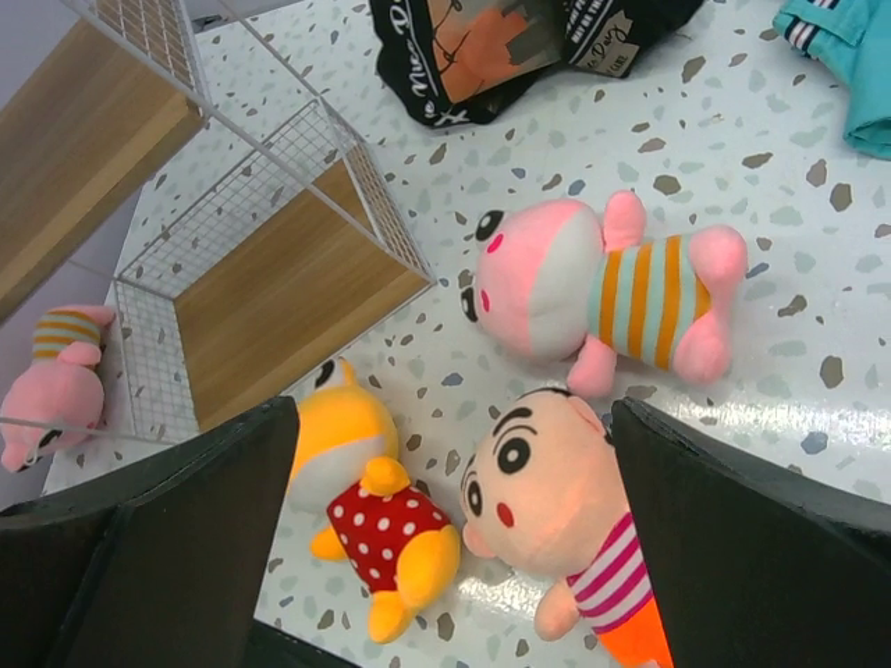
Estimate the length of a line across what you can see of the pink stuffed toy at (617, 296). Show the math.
True span ≈ 16.5 cm
Endpoints: (476, 272), (730, 315)
Span in the image = sqrt((730 - 476)^2 + (315 - 272)^2) = 258 px
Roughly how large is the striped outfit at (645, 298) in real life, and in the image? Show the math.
True span ≈ 8.2 cm
Endpoints: (613, 348), (687, 235)
Span in the image = sqrt((687 - 613)^2 + (348 - 235)^2) = 135 px
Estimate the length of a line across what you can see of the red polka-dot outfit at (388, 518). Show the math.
True span ≈ 6.6 cm
Endpoints: (350, 560), (415, 490)
Span in the image = sqrt((415 - 350)^2 + (560 - 490)^2) = 96 px
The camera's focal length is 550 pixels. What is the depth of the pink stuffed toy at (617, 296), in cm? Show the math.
Distance from the camera = focal length * true span / span in the image = 550 * 16.5 / 258 = 35.2 cm
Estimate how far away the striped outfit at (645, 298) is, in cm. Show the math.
Distance from the camera = focal length * true span / span in the image = 550 * 8.2 / 135 = 33.4 cm
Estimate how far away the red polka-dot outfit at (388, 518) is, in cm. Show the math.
Distance from the camera = focal length * true span / span in the image = 550 * 6.6 / 96 = 37.8 cm
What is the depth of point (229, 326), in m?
0.578
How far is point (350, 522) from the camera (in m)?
0.382
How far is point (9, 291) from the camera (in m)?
0.315
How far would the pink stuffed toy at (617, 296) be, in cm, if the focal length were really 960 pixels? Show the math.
Distance from the camera = focal length * true span / span in the image = 960 * 16.5 / 258 = 61.4 cm
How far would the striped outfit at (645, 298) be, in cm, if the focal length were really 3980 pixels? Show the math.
Distance from the camera = focal length * true span / span in the image = 3980 * 8.2 / 135 = 241.7 cm
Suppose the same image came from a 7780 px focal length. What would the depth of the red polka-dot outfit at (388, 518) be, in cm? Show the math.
Distance from the camera = focal length * true span / span in the image = 7780 * 6.6 / 96 = 534.9 cm
